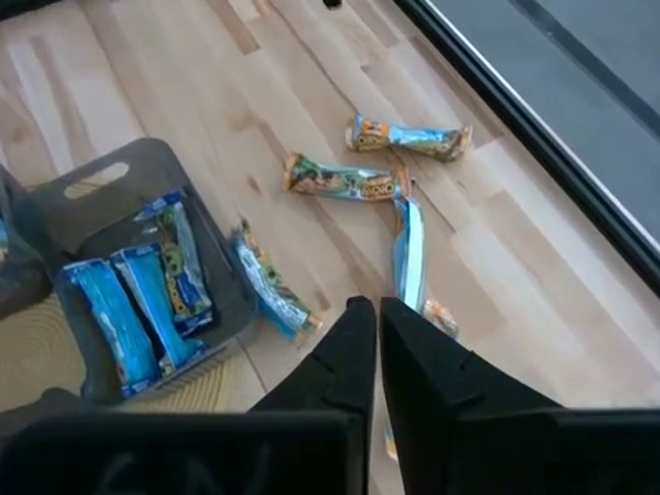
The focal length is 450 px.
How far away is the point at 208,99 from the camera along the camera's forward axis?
51.1 cm

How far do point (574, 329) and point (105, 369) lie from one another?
40.3 centimetres

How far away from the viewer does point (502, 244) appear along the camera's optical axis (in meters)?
0.437

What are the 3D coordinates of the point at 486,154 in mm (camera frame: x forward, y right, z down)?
(478, 168, -100)

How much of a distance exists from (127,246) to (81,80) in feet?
0.771

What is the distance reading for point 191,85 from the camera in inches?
20.43

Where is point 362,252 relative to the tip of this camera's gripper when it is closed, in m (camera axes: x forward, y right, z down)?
(0.327, 0.018, -0.013)

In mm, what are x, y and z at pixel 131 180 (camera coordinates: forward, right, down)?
(418, -184, -62)

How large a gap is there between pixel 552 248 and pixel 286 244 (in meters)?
0.261

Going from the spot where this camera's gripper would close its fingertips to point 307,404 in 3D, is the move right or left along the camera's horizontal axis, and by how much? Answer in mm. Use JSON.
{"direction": "left", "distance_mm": 17}

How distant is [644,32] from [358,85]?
1.836 metres

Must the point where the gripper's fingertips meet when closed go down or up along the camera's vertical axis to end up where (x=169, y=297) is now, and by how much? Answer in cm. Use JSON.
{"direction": "down", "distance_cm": 2.6}

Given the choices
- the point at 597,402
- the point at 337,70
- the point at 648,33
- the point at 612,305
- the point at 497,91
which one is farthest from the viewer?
the point at 648,33

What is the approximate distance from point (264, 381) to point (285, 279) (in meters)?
0.094

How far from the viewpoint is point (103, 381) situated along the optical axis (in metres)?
0.341

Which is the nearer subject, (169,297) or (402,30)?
(169,297)

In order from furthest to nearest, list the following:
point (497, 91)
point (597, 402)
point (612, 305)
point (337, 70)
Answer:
point (337, 70) → point (497, 91) → point (612, 305) → point (597, 402)

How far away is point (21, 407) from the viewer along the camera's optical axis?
0.328 metres

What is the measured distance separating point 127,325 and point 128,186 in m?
0.131

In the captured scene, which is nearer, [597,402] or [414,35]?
[597,402]

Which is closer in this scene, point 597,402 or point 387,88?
point 597,402

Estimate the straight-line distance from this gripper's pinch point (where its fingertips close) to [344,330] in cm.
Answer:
2.7

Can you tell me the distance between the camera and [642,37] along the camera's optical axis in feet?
5.613

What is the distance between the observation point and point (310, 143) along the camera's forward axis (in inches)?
19.13

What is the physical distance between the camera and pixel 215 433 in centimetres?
3.4

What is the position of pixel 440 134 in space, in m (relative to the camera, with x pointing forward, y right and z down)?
(0.461, 0.115, -0.118)

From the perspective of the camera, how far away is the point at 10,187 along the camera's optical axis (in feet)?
1.311
